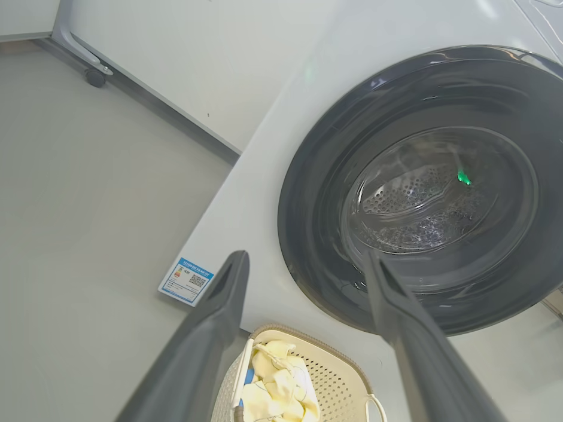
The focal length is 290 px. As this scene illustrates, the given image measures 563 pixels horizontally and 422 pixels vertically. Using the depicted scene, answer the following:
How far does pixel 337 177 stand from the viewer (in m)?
0.43

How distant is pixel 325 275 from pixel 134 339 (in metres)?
0.38

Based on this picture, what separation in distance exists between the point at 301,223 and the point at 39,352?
0.45m

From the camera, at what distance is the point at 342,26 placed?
0.34 m

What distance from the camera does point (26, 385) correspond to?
41.0 cm

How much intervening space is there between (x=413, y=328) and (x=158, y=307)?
646 millimetres

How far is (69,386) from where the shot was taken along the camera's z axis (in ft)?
1.44

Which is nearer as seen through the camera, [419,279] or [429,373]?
[429,373]

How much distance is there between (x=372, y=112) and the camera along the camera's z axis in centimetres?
37.6

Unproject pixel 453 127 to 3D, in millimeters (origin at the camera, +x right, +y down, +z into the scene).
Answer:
(237, -116, 395)

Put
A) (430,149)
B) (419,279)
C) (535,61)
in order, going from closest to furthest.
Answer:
(535,61) → (430,149) → (419,279)

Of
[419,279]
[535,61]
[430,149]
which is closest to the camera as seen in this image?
[535,61]

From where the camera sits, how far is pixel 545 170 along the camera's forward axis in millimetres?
386

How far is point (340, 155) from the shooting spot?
41.4cm

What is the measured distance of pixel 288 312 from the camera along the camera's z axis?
1.863ft

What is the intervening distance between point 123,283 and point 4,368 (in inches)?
9.10

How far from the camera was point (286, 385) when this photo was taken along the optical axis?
49.6 cm

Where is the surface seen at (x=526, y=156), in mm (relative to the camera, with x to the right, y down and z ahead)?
(346, -77, 391)

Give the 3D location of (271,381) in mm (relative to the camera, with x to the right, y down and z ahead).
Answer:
(-17, 296, 497)

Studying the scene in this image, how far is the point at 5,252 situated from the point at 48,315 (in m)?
0.14

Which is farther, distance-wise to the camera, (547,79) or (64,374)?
(64,374)

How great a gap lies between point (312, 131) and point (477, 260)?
37.0cm
